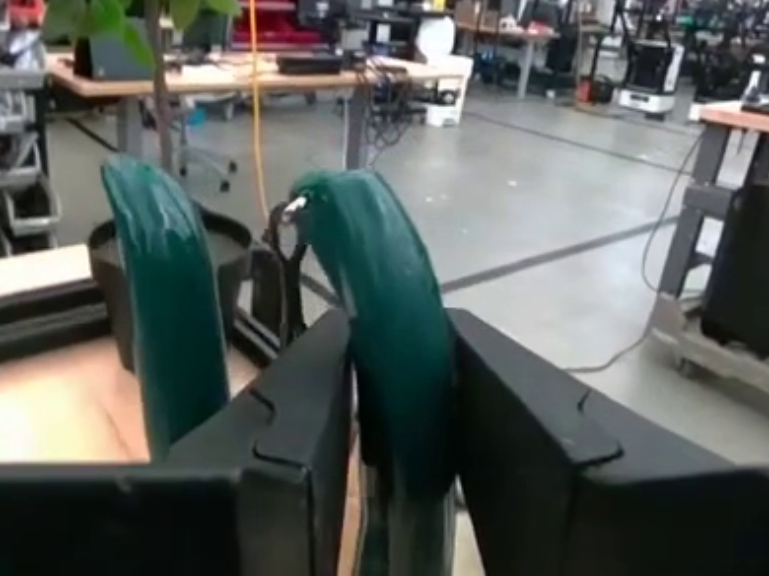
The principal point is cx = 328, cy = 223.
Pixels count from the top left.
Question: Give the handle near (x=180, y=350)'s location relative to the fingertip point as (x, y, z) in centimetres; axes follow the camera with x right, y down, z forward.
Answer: (-3.5, 0.2, -0.5)

